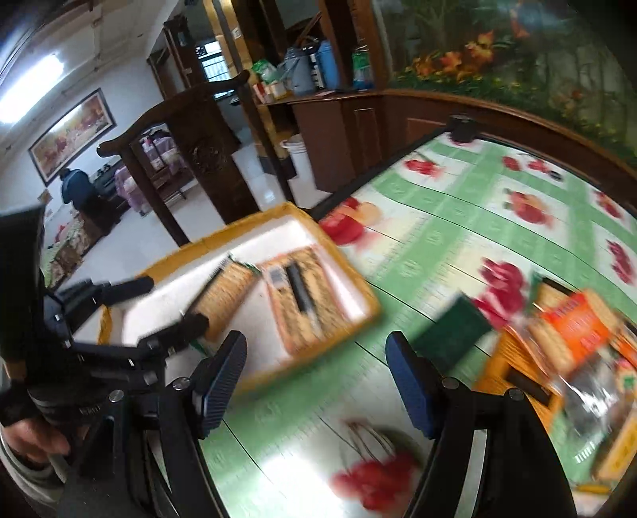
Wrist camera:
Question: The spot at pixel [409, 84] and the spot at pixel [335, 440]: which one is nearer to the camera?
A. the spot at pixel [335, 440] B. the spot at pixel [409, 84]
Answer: A. the spot at pixel [335, 440]

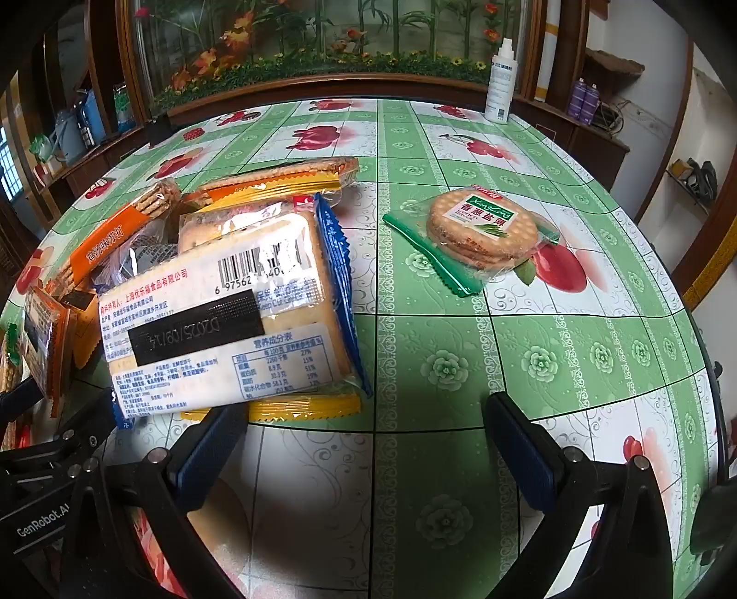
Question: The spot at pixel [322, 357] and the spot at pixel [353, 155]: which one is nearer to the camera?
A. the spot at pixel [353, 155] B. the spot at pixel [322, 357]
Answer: B. the spot at pixel [322, 357]

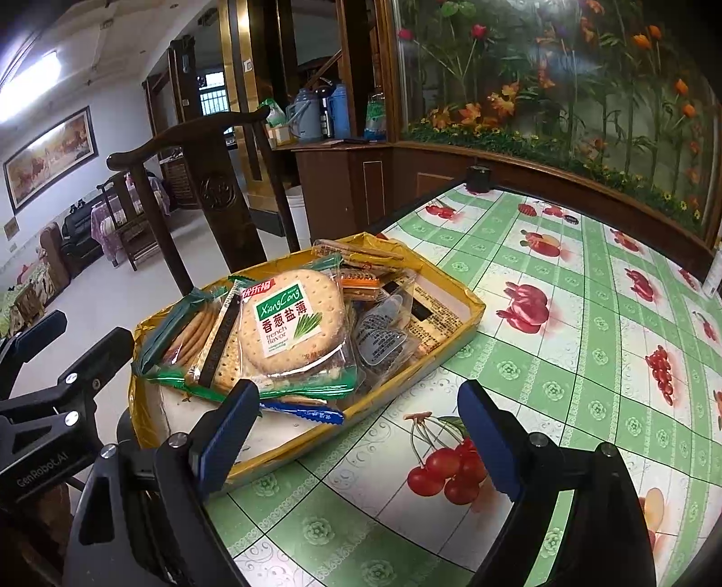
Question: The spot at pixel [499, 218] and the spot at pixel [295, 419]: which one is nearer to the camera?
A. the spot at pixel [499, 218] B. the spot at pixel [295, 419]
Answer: B. the spot at pixel [295, 419]

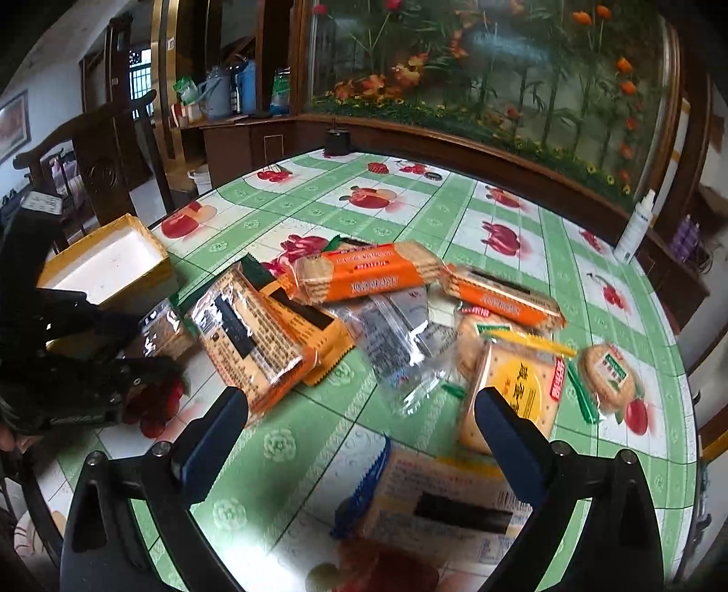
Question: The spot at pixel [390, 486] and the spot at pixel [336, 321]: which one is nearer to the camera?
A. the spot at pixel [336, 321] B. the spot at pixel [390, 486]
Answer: B. the spot at pixel [390, 486]

